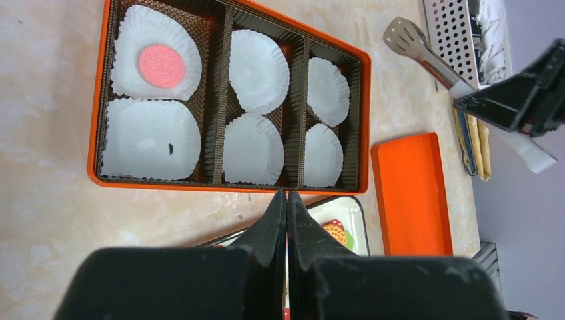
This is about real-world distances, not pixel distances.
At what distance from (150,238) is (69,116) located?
0.14 metres

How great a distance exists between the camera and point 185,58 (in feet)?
1.00

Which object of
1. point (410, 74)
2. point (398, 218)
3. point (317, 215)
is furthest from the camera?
point (410, 74)

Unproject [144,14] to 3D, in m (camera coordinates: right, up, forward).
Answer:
(-0.142, 0.145, 0.283)

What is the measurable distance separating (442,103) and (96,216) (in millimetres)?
669

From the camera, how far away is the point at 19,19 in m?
0.24

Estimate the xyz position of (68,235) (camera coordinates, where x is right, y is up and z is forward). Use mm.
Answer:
(-193, -66, 252)

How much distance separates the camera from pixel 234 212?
343 millimetres

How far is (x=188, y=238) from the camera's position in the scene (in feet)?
1.02

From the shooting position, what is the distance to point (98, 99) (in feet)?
0.72

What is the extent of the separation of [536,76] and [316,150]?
10.19 inches

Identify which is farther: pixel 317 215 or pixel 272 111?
pixel 317 215

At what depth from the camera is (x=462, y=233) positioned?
670 millimetres

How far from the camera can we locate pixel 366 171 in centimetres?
39.7

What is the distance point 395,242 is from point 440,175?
0.640 ft

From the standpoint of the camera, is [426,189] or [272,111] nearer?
[272,111]

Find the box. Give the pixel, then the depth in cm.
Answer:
(97, 113), 22.1 cm

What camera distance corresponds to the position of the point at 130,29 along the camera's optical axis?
0.908 feet
